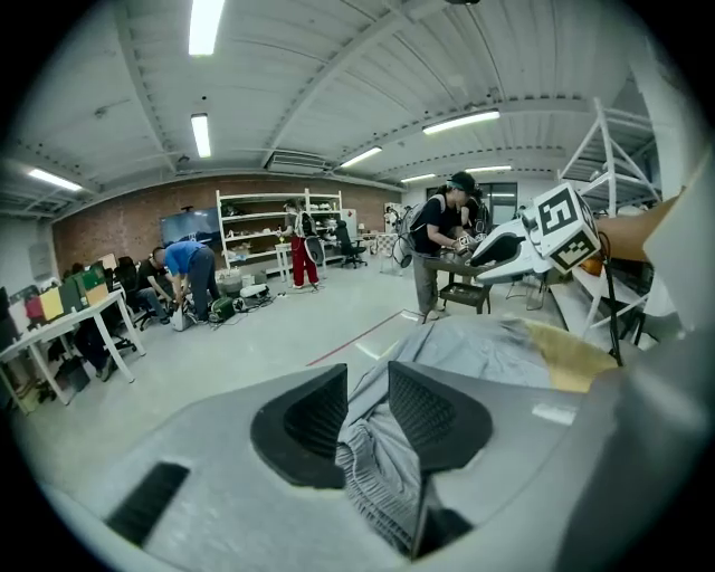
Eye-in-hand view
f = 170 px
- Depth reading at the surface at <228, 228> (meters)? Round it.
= 3.0
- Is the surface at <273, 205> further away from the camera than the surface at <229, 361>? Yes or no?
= yes
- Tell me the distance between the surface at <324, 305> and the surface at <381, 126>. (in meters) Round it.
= 3.3
